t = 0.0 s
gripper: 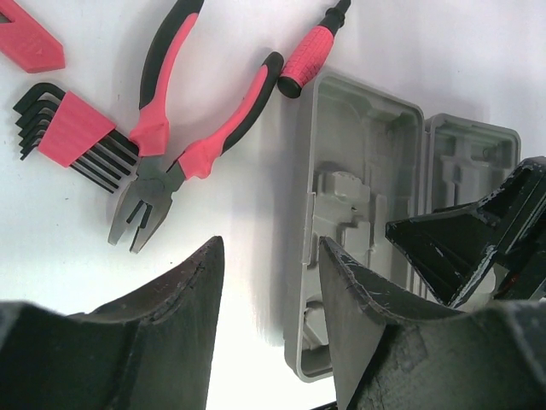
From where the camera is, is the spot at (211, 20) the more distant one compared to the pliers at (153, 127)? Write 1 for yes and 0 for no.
1
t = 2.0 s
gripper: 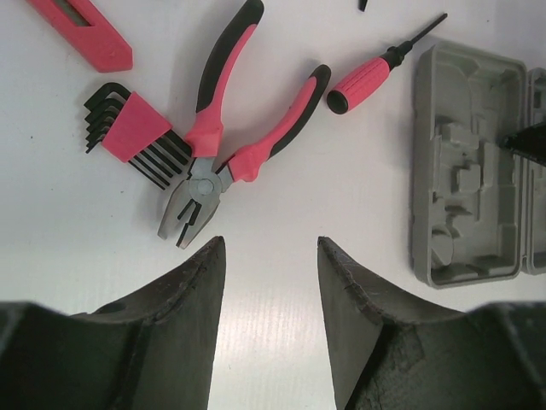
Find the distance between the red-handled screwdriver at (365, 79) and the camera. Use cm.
23.9 centimeters
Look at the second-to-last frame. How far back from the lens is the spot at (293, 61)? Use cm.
22.7 centimeters
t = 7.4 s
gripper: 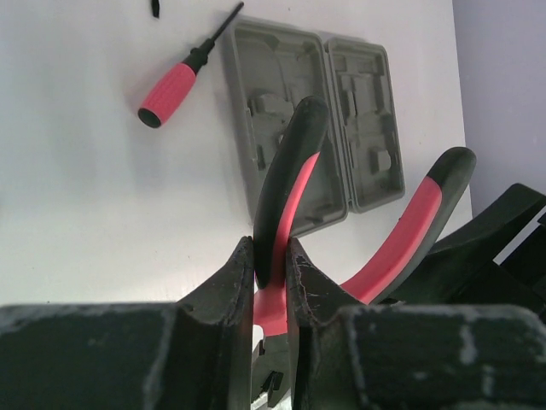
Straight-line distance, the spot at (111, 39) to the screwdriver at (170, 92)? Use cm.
5.5 centimeters
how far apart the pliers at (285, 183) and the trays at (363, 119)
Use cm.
33.8 centimeters
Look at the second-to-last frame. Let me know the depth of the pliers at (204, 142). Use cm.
19.0 centimeters
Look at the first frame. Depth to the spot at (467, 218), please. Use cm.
19.9 centimeters
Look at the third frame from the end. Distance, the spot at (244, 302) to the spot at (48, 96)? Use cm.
16.9 centimeters
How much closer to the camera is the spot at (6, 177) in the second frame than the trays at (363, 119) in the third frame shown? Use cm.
25.4 centimeters
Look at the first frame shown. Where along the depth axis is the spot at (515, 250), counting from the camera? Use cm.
18.1 centimeters
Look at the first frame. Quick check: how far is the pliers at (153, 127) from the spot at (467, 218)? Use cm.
19.1 centimeters
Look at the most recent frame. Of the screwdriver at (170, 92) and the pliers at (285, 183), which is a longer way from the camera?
The screwdriver
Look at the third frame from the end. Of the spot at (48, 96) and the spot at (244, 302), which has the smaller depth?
The spot at (48, 96)
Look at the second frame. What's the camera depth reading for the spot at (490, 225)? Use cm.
30.7 centimeters
